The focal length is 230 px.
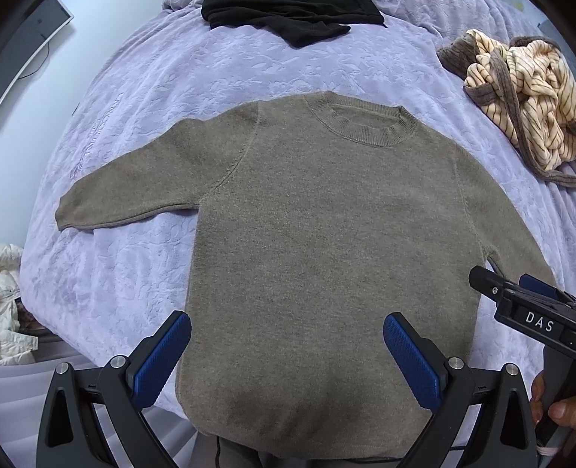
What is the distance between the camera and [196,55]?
0.328 meters

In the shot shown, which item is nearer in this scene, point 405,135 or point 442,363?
point 442,363

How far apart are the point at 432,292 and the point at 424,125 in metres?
0.259

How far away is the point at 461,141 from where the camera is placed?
0.307 metres

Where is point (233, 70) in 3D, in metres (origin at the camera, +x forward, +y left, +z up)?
(0.320, 0.092, 0.287)

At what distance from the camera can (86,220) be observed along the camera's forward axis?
266 millimetres

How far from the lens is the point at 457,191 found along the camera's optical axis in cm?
27.1

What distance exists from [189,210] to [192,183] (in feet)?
0.116

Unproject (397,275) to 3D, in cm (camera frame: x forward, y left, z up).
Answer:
(25.0, -13.0, -4.8)

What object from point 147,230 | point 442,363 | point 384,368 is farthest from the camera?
point 147,230

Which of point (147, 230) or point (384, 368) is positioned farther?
point (147, 230)

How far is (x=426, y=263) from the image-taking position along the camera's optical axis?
25.1cm

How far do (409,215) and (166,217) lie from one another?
1.023ft

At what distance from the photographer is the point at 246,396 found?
20.7 centimetres

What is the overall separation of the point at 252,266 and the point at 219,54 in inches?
15.74

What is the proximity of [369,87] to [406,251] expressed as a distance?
0.905 ft

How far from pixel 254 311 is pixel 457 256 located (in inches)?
10.78

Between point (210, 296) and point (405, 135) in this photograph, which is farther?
point (405, 135)

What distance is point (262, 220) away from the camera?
26.3cm

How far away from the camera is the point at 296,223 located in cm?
26.2

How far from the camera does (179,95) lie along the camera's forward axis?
30.9 centimetres

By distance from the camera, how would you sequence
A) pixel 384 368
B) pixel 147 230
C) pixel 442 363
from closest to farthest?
pixel 442 363
pixel 384 368
pixel 147 230

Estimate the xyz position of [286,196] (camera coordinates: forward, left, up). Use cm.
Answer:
(26.8, 0.1, 4.3)
